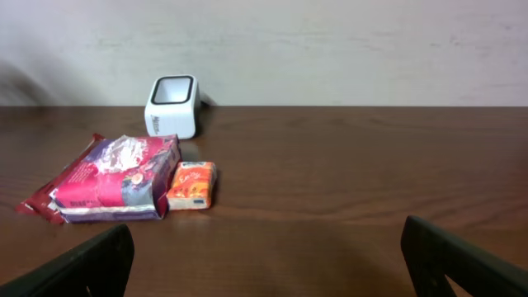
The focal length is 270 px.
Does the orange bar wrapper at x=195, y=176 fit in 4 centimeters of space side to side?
Nope

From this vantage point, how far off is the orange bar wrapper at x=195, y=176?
The orange bar wrapper at x=195, y=176 lies at roughly 34.4 centimeters from the camera.

